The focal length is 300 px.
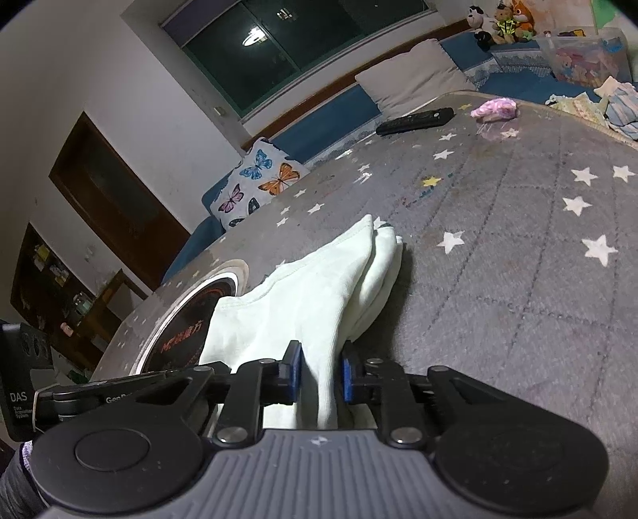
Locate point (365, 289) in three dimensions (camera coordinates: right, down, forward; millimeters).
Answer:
(26, 8, 161)

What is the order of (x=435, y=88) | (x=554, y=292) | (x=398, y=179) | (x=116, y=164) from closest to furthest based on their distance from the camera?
(x=554, y=292) → (x=398, y=179) → (x=435, y=88) → (x=116, y=164)

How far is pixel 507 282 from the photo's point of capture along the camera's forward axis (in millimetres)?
146

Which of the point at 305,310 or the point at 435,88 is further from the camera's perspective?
the point at 435,88

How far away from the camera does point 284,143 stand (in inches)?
69.68

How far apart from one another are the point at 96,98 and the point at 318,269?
2.691 metres

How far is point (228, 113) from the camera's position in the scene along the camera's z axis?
2.208 metres

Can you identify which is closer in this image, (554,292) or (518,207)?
(554,292)

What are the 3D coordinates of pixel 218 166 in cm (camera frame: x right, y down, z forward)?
(-75.1, -81.5, 202.6)

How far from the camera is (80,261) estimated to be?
8.269 feet

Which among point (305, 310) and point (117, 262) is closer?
point (305, 310)

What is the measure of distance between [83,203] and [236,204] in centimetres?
187.8

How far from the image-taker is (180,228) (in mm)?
2340

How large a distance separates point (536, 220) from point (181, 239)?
2646 mm

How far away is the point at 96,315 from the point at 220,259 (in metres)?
2.465

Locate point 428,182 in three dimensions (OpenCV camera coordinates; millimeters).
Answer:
(113, -96, 280)

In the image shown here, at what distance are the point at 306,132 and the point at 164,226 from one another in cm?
149.4

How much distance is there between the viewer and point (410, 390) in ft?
0.249

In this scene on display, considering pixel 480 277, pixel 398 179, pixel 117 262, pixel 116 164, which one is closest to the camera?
pixel 480 277

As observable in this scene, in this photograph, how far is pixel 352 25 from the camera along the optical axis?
1906mm

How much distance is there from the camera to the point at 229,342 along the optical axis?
223 mm

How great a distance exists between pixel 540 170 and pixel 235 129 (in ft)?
8.015

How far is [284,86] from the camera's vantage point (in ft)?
7.238
